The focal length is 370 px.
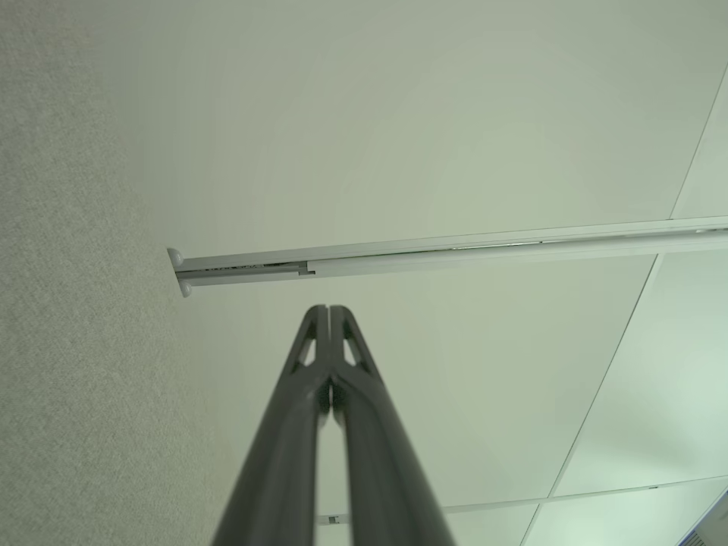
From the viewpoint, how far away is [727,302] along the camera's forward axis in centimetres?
79.0

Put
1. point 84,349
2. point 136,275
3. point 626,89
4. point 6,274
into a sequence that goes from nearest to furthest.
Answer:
1. point 6,274
2. point 84,349
3. point 136,275
4. point 626,89

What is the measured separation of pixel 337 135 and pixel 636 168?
487 mm

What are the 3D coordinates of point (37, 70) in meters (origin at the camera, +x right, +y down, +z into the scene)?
(-0.192, -0.120, 0.195)

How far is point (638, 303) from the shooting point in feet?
2.53

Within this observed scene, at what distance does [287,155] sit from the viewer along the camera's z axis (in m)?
0.60

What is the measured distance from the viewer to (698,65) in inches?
22.01

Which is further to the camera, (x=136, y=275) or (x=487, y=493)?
(x=487, y=493)

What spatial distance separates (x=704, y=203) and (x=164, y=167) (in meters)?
0.91

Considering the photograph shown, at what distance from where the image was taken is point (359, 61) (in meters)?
0.53

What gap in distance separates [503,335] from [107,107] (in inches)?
29.56

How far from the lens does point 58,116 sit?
8.25 inches

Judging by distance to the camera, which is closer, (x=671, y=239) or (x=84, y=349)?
(x=84, y=349)

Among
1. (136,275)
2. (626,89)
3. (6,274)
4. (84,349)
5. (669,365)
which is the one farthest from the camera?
(669,365)

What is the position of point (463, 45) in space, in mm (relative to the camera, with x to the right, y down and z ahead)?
(141, -322, 527)

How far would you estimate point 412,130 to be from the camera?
585 mm

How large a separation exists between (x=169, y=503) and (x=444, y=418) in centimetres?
72.2

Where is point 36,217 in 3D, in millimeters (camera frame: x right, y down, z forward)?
(-178, -30, 184)

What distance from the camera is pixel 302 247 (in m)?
0.68

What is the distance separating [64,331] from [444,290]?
62.1 centimetres

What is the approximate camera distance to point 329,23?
19.92 inches

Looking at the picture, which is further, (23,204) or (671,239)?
(671,239)

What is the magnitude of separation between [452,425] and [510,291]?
39.0 centimetres
